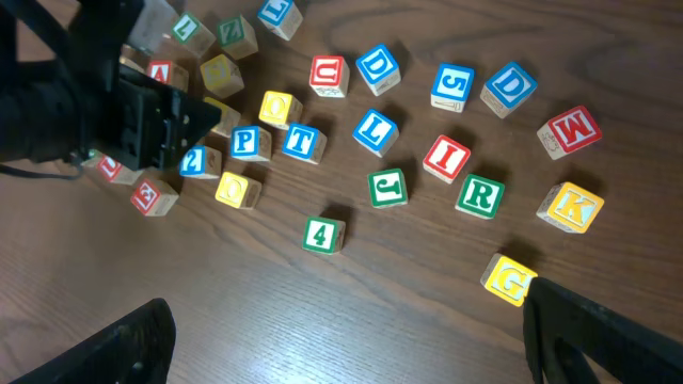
gripper aperture needed for the red-edged block located at (446, 158)?

About 1.1 inches across.

What is the distance between the camera and the yellow-faced cube located at (281, 107)?

I'd estimate 13.3 inches.

The yellow-faced cube located at (281, 107): how wide?

1.5 inches wide.

Let me know the depth of the yellow letter block located at (506, 278).

10.7 inches.

